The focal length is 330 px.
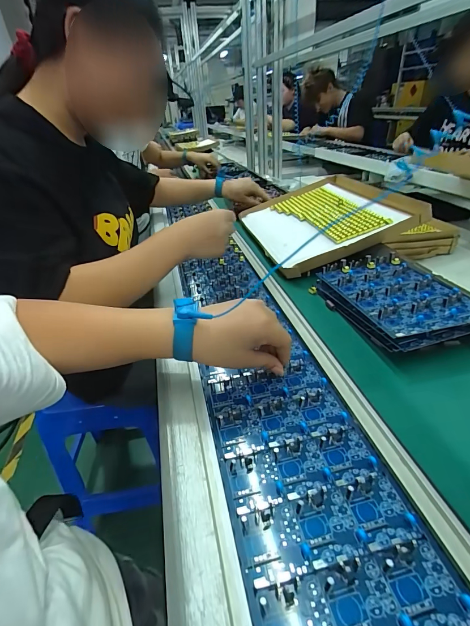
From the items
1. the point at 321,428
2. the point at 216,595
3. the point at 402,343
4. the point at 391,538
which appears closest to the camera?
the point at 216,595

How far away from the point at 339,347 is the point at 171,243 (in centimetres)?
28.1

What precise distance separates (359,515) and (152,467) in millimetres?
1004

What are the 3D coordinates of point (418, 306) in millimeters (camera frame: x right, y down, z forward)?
(218, -8, 387)

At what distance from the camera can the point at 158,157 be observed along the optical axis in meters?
1.39

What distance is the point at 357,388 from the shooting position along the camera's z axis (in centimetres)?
34.2

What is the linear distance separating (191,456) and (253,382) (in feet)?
0.38

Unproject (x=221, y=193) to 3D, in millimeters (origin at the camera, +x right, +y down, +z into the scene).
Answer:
(-37, -317, 861)

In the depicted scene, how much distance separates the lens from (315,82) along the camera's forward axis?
2.04 metres

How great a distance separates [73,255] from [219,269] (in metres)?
0.27

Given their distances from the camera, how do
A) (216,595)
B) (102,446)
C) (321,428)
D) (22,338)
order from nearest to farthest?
(216,595), (22,338), (321,428), (102,446)

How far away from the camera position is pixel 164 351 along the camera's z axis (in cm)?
34.0

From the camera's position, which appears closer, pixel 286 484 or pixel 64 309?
pixel 286 484

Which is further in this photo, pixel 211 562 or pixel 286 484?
pixel 286 484

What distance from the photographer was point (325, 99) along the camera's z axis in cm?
206.0

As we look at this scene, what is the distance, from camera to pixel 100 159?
66.5 cm

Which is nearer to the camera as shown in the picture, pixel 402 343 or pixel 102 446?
pixel 402 343

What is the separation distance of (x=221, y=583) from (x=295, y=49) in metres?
1.34

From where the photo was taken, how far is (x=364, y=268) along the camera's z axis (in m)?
0.51

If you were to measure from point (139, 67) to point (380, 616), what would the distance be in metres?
0.73

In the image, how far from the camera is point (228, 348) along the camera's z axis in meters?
0.33

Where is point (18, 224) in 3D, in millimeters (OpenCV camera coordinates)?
(-292, -120, 440)

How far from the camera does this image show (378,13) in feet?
2.19
